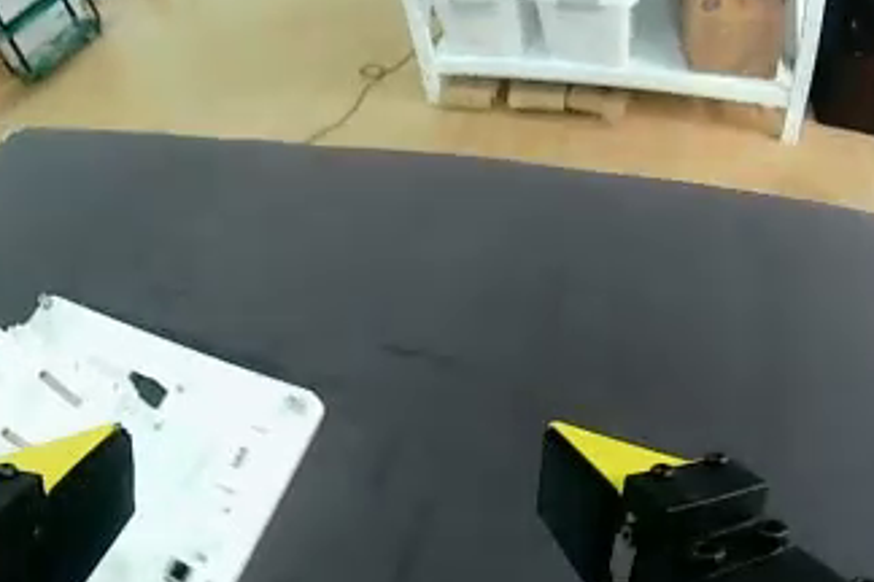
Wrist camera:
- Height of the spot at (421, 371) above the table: 0.0 centimetres
